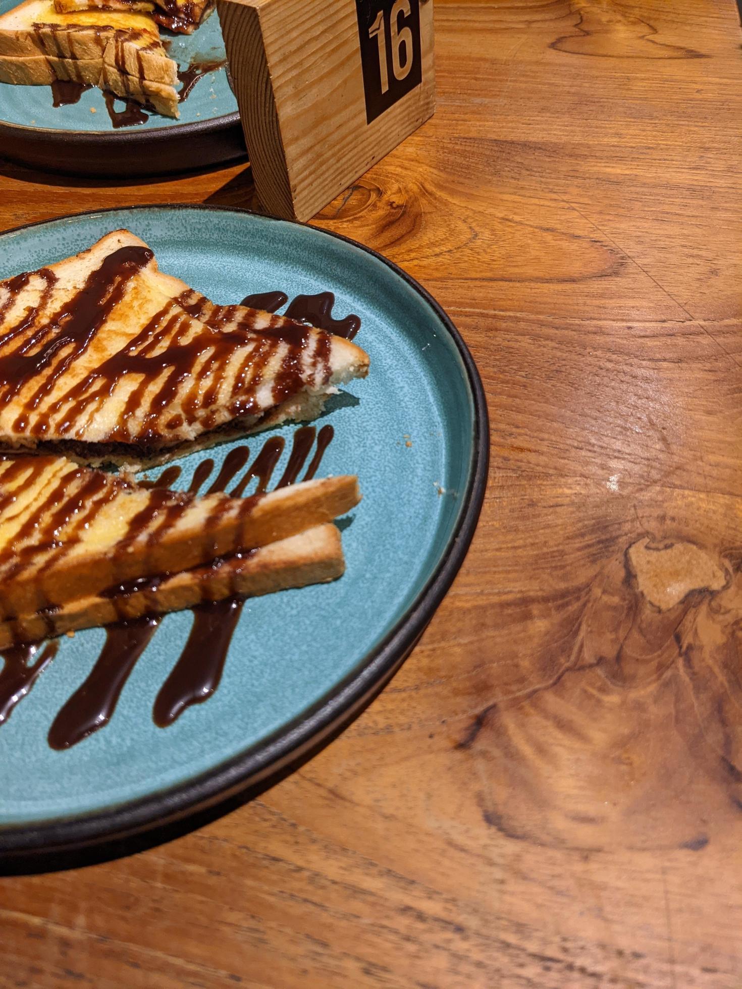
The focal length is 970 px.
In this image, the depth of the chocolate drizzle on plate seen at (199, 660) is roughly 29.9 centimetres.
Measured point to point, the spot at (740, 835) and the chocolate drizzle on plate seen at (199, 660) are 16.4 centimetres apart.
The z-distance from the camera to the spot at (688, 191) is 41.2 centimetres.
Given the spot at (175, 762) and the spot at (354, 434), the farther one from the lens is the spot at (354, 434).
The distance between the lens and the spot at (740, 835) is 27.2 centimetres.
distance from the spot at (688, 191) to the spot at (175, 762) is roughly 30.9 centimetres
